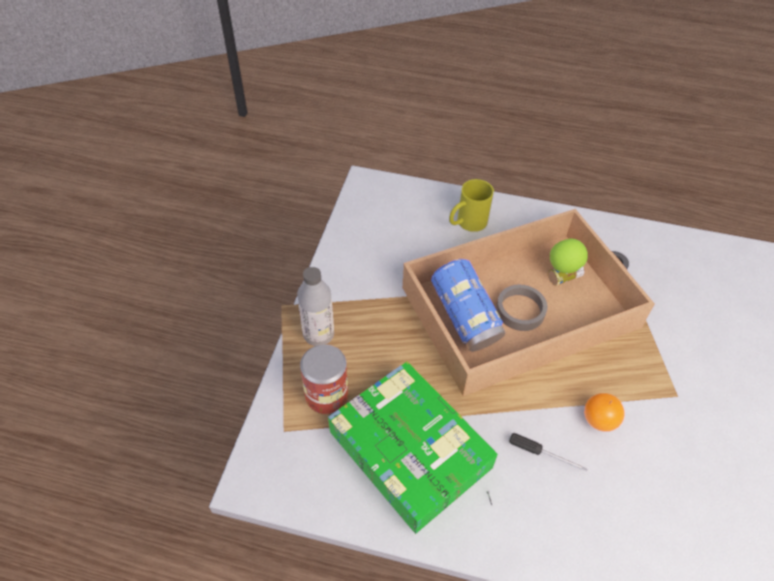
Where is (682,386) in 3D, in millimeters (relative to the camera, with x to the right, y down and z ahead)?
(524, 171, 1185)

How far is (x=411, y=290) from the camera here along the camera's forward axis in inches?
49.45

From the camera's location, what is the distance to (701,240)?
1.403 m

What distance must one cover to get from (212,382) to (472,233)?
105.5 centimetres

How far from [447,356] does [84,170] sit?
203.7 cm

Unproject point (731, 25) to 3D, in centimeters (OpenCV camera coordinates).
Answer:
(174.6, -134.0, 338.2)

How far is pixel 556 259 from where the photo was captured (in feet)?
4.115

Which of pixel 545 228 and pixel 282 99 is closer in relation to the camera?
pixel 545 228

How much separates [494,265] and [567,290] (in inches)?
5.90

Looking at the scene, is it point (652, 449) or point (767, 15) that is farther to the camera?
point (767, 15)

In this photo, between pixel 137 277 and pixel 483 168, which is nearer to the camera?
pixel 137 277

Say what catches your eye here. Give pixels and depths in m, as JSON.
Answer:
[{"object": "box", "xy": [412, 445], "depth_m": 1.043}, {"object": "mug", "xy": [473, 210], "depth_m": 1.356}]

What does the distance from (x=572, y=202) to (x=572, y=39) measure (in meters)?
1.152

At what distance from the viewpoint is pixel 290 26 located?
3.153 meters

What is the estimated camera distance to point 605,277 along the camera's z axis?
1311 millimetres

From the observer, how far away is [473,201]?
133.8cm

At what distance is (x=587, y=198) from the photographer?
8.512 feet

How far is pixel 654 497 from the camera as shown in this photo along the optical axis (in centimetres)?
106.0
